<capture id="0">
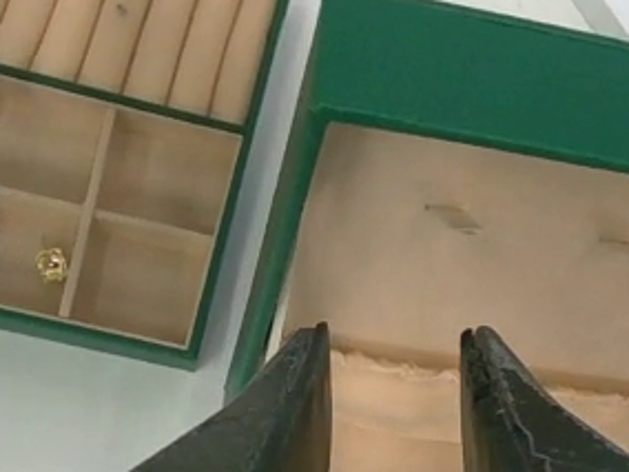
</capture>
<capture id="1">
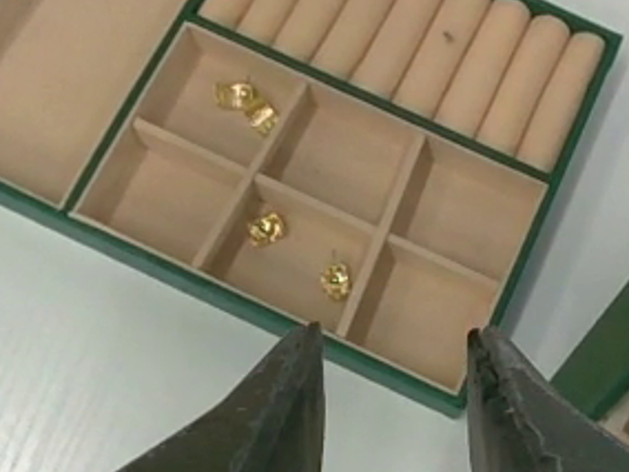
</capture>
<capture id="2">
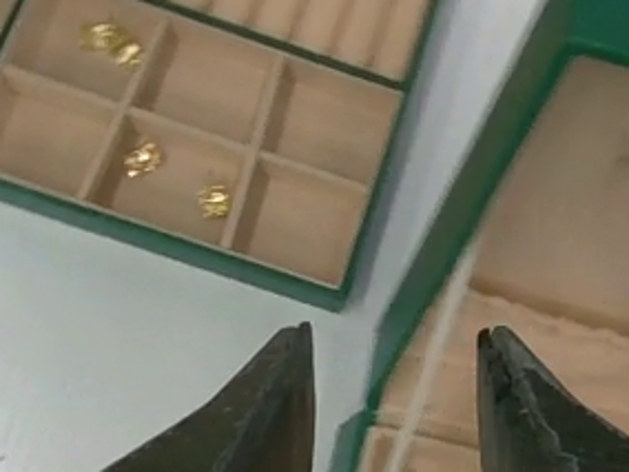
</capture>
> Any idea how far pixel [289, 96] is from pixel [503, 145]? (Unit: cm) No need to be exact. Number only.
20
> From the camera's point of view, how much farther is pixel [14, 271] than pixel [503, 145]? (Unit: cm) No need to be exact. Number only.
17
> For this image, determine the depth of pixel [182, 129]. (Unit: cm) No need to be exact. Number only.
36
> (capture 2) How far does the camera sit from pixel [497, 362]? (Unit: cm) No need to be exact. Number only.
13
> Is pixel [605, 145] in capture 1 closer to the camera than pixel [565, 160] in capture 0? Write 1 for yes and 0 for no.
0
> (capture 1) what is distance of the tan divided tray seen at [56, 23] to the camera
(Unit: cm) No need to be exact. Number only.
37
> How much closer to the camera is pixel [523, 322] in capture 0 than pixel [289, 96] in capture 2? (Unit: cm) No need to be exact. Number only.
15
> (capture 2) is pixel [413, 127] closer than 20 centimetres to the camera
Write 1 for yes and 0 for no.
0
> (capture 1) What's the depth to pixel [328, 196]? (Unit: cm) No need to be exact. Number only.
35
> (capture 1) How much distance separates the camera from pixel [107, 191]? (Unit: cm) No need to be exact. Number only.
34
